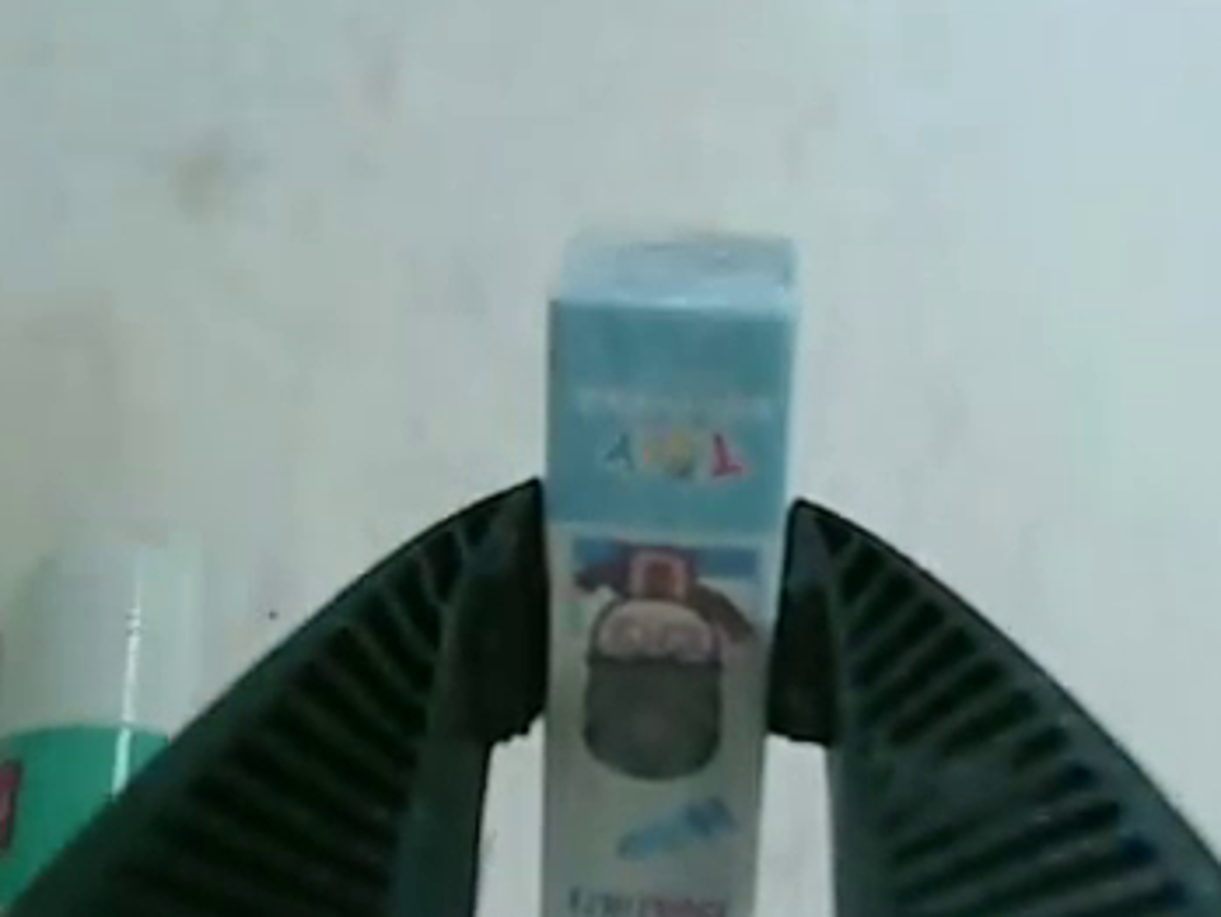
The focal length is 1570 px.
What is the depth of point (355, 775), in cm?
9.7
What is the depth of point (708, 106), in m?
0.31
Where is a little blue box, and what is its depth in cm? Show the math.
Pixel: (669, 390)
Edge pixels: (550, 629), (774, 634)
Size in the image = sqrt((774 - 550)^2 + (634 - 629)^2) = 224 px
True size: about 1.8 cm
Depth = focal length * true size / size in the image = 1570 * 1.8 / 224 = 12.6 cm
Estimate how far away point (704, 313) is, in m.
0.12
